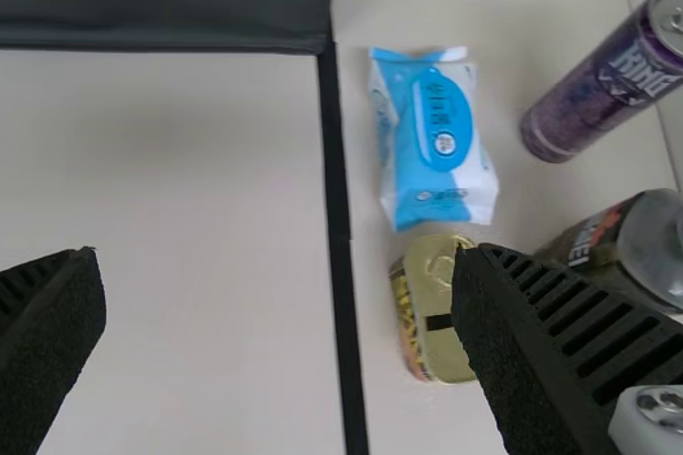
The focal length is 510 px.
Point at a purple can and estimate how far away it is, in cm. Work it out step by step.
Pixel: (605, 87)
Edge pixels: (603, 43), (645, 109)
Size in pixels = sqrt((645 - 603)^2 + (109 - 43)^2) = 78 px
True size ≈ 5.3 cm
Depth = focal length * true size / size in pixels = 510 * 5.3 / 78 = 34.7 cm
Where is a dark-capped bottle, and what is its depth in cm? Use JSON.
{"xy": [638, 248], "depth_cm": 28.9}
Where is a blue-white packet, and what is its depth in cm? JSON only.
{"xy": [433, 138], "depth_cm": 37.0}
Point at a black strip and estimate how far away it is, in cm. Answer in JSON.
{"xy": [340, 293], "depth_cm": 38.9}
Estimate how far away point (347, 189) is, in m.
0.413
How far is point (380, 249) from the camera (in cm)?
40.3
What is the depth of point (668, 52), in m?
0.299
